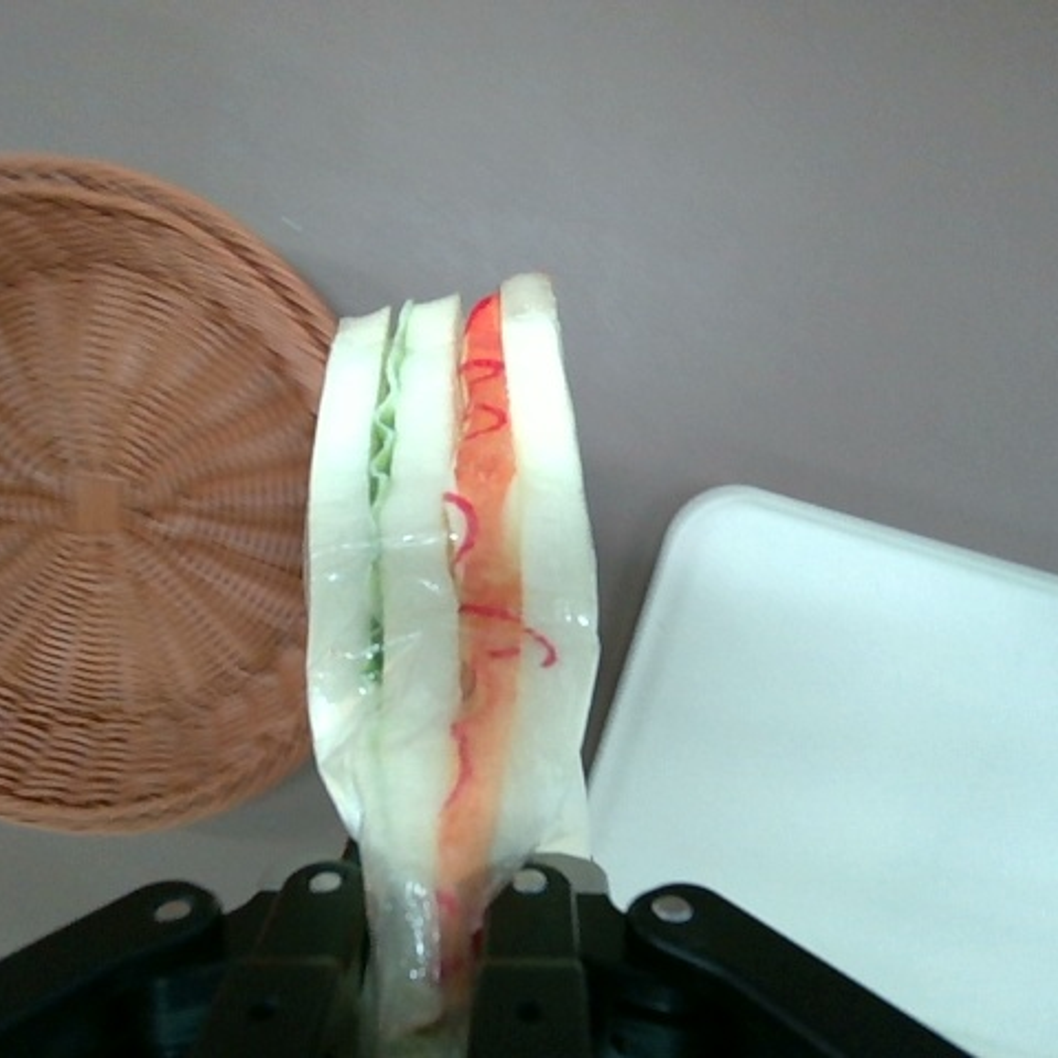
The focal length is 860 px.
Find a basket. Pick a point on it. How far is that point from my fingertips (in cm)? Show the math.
Where the fingertips would meet: at (453, 814), depth ≈ 16.3 cm
Basket: at (62, 364), depth ≈ 39.2 cm
Ahead = object depth − fingertip depth = 39.2 − 16.3 = 22.9 cm
Right of the fingertips ≈ -19.8 cm
Down from the fingertips ≈ -13.3 cm
Straight-line distance = √(ahead² + right² + down²) = √(22.9² + (-19.8)² + (-13.3)²) = 33.1 cm
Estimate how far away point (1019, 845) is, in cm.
43.6
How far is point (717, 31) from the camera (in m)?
0.376
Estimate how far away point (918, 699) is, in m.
0.424
